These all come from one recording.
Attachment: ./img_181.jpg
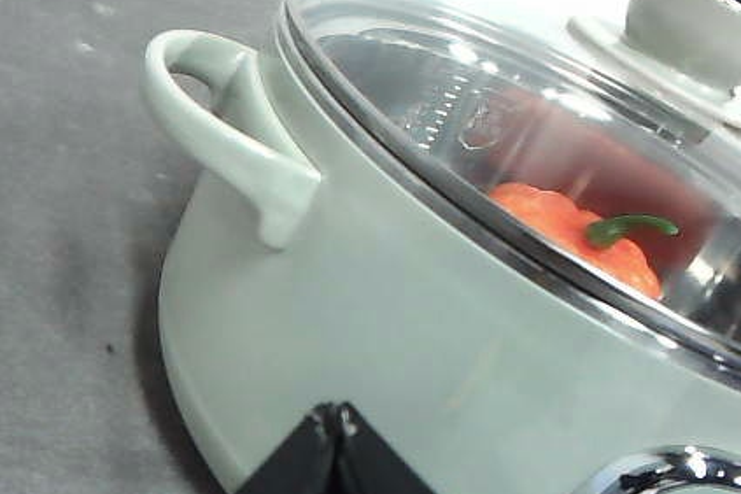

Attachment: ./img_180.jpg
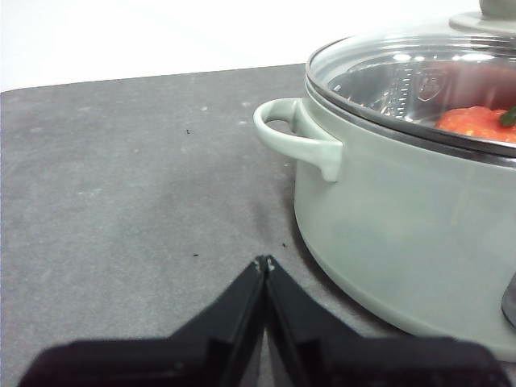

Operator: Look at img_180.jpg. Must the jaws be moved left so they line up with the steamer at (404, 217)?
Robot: No.
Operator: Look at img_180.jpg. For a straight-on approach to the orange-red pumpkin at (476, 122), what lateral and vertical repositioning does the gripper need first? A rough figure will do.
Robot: 15cm right / 3cm up.
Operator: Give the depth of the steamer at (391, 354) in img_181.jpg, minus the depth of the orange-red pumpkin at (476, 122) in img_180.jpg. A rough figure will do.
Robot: -6cm.
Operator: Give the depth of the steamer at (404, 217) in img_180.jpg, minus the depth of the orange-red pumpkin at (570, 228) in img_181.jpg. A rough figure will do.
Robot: -11cm.
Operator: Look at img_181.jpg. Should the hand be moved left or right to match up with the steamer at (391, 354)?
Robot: Right.
